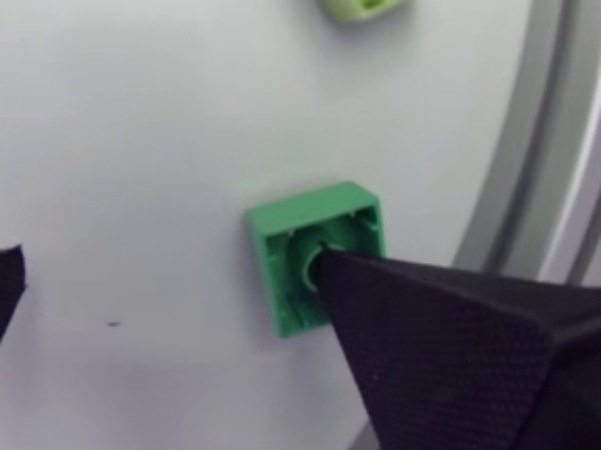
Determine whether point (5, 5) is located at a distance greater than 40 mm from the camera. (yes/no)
Yes
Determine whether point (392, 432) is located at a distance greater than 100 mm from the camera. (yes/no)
No
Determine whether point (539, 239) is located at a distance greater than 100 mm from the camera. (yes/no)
Yes
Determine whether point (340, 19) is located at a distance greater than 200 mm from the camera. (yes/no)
No
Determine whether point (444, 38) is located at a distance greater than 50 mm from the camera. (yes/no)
Yes
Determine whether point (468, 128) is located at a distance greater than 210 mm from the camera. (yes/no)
No
